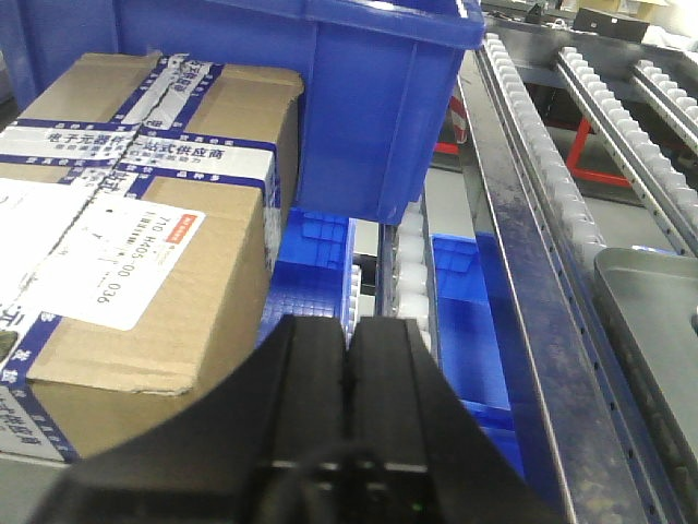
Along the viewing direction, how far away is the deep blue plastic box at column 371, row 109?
About 38.5 cm from the camera.

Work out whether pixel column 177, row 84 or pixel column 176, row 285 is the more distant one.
It's pixel column 177, row 84.

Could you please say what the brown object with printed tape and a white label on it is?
It is a cardboard box.

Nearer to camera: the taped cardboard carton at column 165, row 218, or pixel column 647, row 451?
That's the taped cardboard carton at column 165, row 218.

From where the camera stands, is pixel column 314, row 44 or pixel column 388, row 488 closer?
Pixel column 388, row 488, it seems.

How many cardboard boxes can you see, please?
There is one cardboard box.

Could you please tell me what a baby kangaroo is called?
A joey

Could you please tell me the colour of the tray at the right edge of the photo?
Grey

